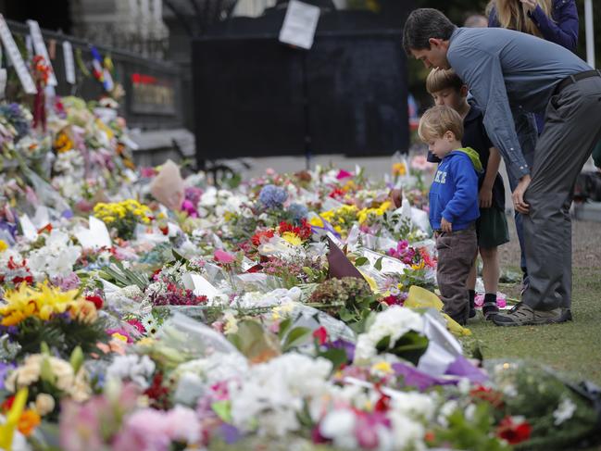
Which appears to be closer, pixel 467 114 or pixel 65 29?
pixel 467 114

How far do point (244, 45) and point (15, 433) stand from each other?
19.3 m

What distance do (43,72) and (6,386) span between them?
12224 millimetres

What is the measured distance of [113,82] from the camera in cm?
2603

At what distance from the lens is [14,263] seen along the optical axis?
11.5m

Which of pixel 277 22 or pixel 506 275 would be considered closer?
pixel 506 275

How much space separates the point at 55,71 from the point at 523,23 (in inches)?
433

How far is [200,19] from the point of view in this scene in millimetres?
33719

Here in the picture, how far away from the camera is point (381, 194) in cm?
1473

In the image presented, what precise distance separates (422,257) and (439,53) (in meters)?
1.91

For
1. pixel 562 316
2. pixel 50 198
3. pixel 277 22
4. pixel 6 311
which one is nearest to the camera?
pixel 6 311

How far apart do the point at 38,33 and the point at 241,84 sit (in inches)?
235

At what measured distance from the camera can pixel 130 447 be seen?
4297 millimetres

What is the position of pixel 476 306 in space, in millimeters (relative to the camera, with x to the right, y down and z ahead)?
(916, 424, 10531)

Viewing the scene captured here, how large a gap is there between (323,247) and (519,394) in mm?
4997

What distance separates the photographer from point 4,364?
6.46 meters

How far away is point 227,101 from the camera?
2431 cm

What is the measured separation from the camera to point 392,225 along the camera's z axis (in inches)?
492

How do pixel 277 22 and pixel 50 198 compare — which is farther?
pixel 277 22

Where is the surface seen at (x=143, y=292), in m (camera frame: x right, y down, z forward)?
(-0.78, 0.33, 9.96)

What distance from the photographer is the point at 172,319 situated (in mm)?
6852

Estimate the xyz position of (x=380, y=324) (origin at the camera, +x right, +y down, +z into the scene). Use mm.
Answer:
(256, 319, 6508)

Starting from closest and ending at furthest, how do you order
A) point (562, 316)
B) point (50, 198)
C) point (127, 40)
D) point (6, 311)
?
point (6, 311) → point (562, 316) → point (50, 198) → point (127, 40)
